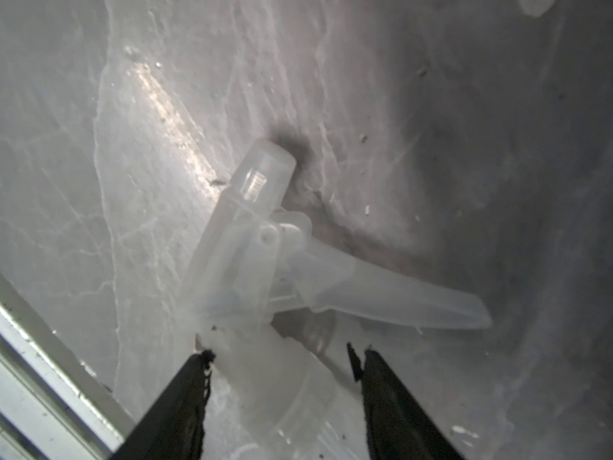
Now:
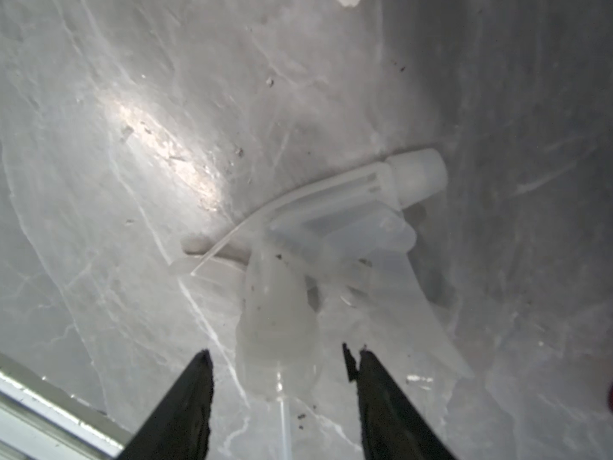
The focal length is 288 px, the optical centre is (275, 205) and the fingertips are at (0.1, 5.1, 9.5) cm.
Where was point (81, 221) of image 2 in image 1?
[163, 167]
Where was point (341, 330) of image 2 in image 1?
[400, 358]
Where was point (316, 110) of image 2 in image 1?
[459, 116]
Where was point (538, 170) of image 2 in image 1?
out of view
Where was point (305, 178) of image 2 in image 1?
[422, 185]
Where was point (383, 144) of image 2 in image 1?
[514, 171]
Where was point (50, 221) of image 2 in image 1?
[128, 159]
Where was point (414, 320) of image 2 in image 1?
[481, 367]
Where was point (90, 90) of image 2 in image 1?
[227, 27]
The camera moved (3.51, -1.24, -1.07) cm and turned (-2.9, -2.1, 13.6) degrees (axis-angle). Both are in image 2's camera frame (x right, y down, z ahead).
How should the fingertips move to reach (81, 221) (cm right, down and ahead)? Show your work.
In image 1: (163, 167)
Lens distortion: small
Corrected for the turn = (163, 167) rotated by (2.9, 2.1, -13.6) degrees = (167, 179)
Disparity in x = 167 − 81 = 86 px
Pixels from centre = 167 − 275 = -108 px
Depth = (focal length × move right − pixels from centre × move ahead) / disparity = (288 × 3.51 − (-108) × (-1.07)) / 86 = (1010.88 − 115.56) / 86 = 895.32 / 86 = 10.4 cm
Right of the camera = (x − centre x) × depth / focal length = (81 − 275) × 10.4 / 288 = -7.0 cm
Down from the camera = (y − centre y) × depth / focal length = (221 − 205) × 10.4 / 288 = 0.6 cm
From the fingertips = (right, down, depth) − fingertips = (-7.0, 0.6, 10.4) − (0.1, 5.1, 9.5) = (-7.1, -4.5, 0.9) cm
Between the fingers? no
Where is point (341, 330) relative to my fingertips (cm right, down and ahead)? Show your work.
In image 1: (400, 358)
Lens distortion: small
Corrected for the turn = (400, 358) rotated by (2.9, 2.1, -13.6) degrees = (441, 308)
Disparity in x = 441 − 341 = 100 px
Pixels from centre = 441 − 275 = 166 px
Depth = (focal length × move right − pixels from centre × move ahead) / disparity = (288 × 3.51 − 166 × (-1.07)) / 100 = (1010.88 − (-177.62)) / 100 = 1188.5 / 100 = 11.9 cm
Right of the camera ≈ 2.7 cm
Down from the camera ≈ 4.8 cm
From the fingertips = (right, down, depth) − fingertips = (2.7, 4.8, 11.9) − (0.1, 5.1, 9.5) = (2.6, -0.3, 2.4) cm
Between the fingers? no
